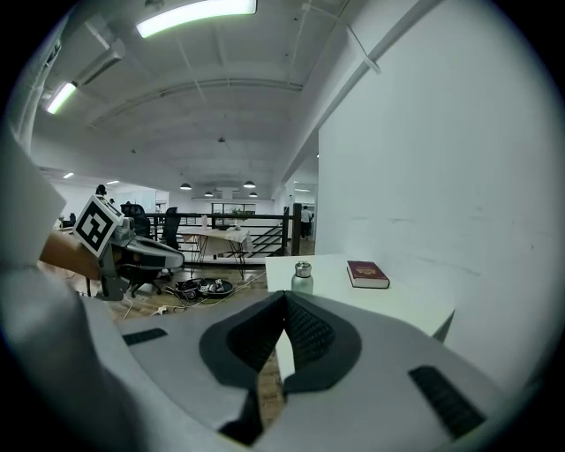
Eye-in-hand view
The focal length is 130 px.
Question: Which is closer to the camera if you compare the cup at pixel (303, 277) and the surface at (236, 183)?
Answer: cup at pixel (303, 277)

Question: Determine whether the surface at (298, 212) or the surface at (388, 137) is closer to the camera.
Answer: surface at (388, 137)

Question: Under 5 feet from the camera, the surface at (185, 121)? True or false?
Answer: False.

